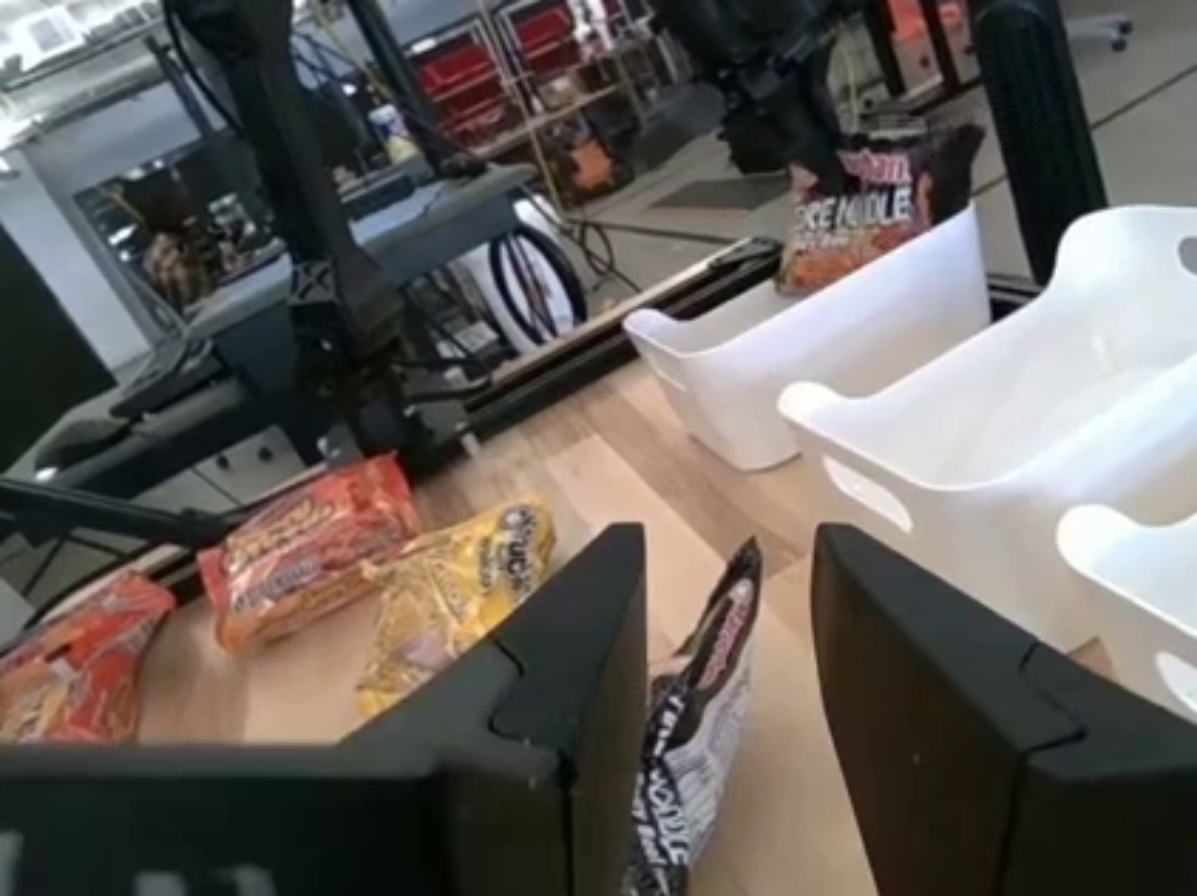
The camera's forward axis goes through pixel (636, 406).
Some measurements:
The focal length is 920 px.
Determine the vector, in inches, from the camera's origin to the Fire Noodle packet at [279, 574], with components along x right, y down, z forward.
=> (-9.0, 4.0, 22.3)
